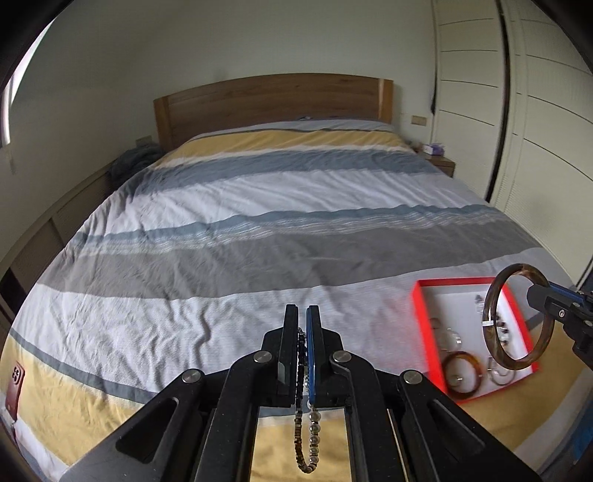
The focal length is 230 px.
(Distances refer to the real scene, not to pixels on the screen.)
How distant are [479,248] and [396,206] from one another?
26.7 centimetres

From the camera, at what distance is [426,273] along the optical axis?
1.270 ft

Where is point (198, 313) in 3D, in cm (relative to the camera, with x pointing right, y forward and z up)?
(-16.7, 33.6, -9.9)

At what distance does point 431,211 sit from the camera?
0.58 meters

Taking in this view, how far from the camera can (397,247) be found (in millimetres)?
454

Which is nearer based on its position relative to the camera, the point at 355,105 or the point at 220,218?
the point at 220,218

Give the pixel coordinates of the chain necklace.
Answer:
(306, 438)

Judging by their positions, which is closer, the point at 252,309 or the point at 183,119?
the point at 252,309

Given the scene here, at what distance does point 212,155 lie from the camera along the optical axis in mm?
1111

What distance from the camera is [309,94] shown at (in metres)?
1.37

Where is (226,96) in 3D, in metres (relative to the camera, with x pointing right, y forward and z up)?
(-0.543, 1.299, 1.118)

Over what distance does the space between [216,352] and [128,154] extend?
1848 mm

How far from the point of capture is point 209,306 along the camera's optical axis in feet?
1.15

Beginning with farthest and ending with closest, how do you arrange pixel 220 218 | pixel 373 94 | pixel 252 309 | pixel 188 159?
pixel 373 94
pixel 188 159
pixel 220 218
pixel 252 309

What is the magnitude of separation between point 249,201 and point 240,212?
0.204 ft

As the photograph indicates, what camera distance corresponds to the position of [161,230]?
21.75 inches

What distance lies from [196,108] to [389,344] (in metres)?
1.81

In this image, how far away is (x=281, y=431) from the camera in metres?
0.20
